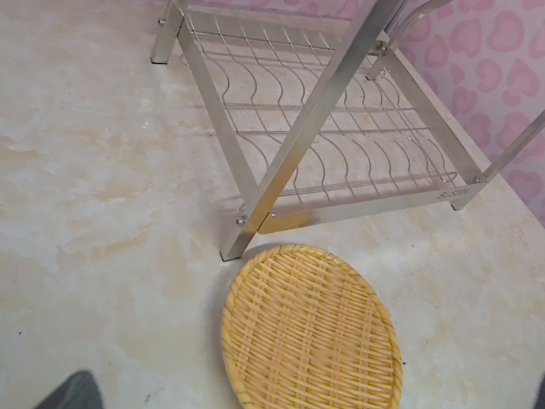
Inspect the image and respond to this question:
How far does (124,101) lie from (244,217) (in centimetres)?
20.6

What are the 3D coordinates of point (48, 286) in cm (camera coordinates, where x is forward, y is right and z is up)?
(37.8, -16.9, -5.5)

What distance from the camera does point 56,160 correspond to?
440 millimetres

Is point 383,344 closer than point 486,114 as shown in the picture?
Yes

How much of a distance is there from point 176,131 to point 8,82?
16.5 centimetres

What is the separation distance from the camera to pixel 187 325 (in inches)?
16.04

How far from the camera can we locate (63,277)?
1.270 ft

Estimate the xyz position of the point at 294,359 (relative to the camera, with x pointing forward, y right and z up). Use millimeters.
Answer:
(420, 22, -123)

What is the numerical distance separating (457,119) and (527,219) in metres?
0.256

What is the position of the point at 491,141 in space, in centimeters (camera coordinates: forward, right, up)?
(85.2, 43.3, 11.8)

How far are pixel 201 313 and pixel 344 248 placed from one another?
186 millimetres

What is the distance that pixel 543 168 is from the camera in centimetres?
78.3

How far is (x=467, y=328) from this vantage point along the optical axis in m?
0.535

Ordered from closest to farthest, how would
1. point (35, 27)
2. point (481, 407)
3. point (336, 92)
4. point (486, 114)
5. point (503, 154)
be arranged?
1. point (336, 92)
2. point (481, 407)
3. point (35, 27)
4. point (503, 154)
5. point (486, 114)

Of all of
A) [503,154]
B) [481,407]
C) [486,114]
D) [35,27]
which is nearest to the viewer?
[481,407]

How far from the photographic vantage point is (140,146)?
48.6 cm

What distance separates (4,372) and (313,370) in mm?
232

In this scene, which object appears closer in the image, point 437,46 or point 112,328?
point 112,328

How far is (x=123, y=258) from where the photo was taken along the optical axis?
0.414 metres

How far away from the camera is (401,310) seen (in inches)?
20.11

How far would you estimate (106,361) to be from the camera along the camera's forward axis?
36.7cm

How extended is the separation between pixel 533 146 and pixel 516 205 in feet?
0.422

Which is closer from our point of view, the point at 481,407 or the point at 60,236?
the point at 60,236
